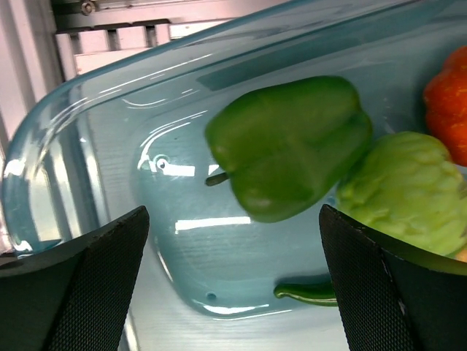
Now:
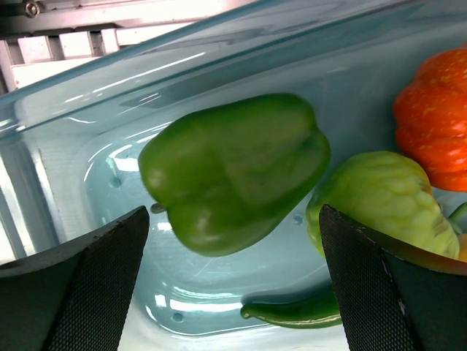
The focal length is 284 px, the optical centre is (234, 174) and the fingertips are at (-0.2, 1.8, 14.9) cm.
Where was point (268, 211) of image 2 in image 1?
[322, 177]
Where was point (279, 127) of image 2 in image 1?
[331, 103]
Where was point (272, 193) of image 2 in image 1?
[326, 161]
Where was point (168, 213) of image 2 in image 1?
[232, 179]
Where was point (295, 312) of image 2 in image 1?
[328, 290]
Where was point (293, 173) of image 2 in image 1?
[343, 144]
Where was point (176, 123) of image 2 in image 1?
[242, 97]
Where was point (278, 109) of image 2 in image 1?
[331, 87]
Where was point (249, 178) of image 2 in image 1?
[307, 146]
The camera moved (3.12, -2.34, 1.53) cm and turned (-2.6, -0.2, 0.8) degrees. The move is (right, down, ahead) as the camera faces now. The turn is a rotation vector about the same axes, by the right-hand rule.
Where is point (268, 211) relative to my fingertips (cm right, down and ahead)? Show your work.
In image 1: (322, 177)
Lens distortion: small
With the camera's turn undone = (322, 177) rotated by (2.6, 0.2, -0.8) degrees = (323, 163)
Parallax in x = 323 - 268 = 55 px
Pixels from centre = 323 - 234 = 89 px
Depth = (focal length × move right - pixels from centre × move ahead) / parallax = (284 × 3.12 - 89 × 1.53) / 55 = (886.08 - 136.17) / 55 = 749.91 / 55 = 13.6 cm
Right of the camera = (x - centre x) × depth / focal length = (268 - 234) × 13.6 / 284 = 1.6 cm
Down from the camera = (y - centre y) × depth / focal length = (211 - 174) × 13.6 / 284 = 1.8 cm
From the fingertips = (right, down, depth) - fingertips = (1.6, 1.8, 13.6) - (-0.2, 1.8, 14.9) = (1.8, 0.0, -1.3) cm
Is that point where the fingertips would close? yes
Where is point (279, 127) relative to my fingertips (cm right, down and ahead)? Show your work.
In image 1: (331, 103)
Lens distortion: small
With the camera's turn undone = (331, 103) rotated by (2.6, 0.2, -0.8) degrees = (332, 88)
Parallax in x = 332 - 279 = 53 px
Pixels from centre = 332 - 234 = 98 px
Depth = (focal length × move right - pixels from centre × move ahead) / parallax = (284 × 3.12 - 98 × 1.53) / 53 = (886.08 - 149.94) / 53 = 736.14 / 53 = 13.9 cm
Right of the camera = (x - centre x) × depth / focal length = (279 - 234) × 13.9 / 284 = 2.2 cm
Down from the camera = (y - centre y) × depth / focal length = (127 - 174) × 13.9 / 284 = -2.3 cm
From the fingertips = (right, down, depth) - fingertips = (2.2, -2.3, 13.9) - (-0.2, 1.8, 14.9) = (2.4, -4.1, -1.0) cm
Is that point where the fingertips would close? no
